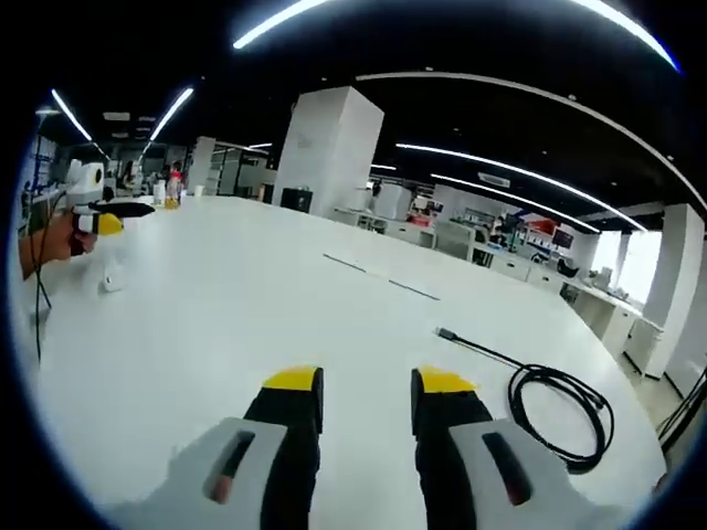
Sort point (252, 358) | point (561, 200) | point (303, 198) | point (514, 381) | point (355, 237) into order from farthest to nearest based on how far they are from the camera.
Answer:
point (561, 200) → point (303, 198) → point (355, 237) → point (514, 381) → point (252, 358)

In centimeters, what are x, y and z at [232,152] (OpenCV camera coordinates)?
(-389.1, -340.0, 531.3)

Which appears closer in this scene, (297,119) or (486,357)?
(486,357)

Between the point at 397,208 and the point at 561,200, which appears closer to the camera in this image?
the point at 397,208

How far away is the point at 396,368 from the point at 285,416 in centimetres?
15.8

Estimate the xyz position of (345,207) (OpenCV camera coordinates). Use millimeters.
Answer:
(-331, -970, 3487)

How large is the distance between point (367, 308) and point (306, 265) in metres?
0.180

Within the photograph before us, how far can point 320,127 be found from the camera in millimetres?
2983

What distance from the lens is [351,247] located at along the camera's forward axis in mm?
695

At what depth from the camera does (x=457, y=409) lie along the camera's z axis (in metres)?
0.072

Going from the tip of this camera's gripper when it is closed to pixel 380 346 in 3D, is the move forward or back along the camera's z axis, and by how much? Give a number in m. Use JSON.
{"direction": "forward", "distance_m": 0.115}

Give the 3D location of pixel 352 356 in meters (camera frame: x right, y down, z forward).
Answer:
(-0.013, 0.083, 0.215)

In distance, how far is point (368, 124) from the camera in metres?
3.313

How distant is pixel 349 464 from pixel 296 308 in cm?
20.3

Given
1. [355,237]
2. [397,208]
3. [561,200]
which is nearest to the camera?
[355,237]

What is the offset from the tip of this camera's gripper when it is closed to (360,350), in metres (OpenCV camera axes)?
(-0.018, 0.027, 0.100)

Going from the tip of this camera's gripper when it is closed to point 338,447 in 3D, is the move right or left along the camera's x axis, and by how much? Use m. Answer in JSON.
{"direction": "left", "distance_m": 0.029}

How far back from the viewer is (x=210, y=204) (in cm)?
104.9

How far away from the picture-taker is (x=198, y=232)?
19.43 inches

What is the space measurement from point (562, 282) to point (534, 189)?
12.598 ft

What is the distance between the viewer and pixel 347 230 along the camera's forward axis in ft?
3.437

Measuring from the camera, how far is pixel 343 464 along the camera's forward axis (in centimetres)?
10.4

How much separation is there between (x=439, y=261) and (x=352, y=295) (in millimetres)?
555

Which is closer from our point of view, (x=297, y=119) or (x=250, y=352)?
(x=250, y=352)

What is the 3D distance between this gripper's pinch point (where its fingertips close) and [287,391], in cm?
6.3

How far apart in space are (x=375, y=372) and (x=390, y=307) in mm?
154

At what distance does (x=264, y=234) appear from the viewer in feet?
2.036
